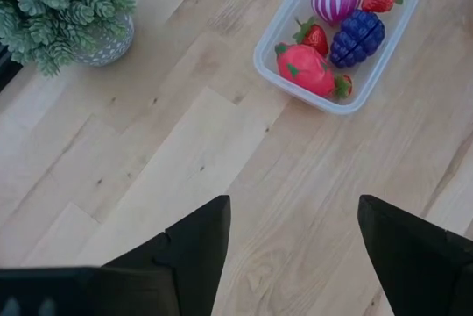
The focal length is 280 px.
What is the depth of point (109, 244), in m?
0.304
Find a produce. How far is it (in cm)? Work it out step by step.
Pixel: (359, 38)
Opposite edges: (340, 25), (370, 54)
Size in pixels = sqrt((370 - 340)**2 + (54 - 25)**2) = 42 px
Physical size ~ 4.4 cm
Distance from the camera = focal length * physical size / size in pixels = 280 * 4.4 / 42 = 29.3 cm
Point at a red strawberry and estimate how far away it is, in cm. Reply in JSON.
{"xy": [310, 36], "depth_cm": 30.9}
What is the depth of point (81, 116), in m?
0.333
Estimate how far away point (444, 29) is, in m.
0.340
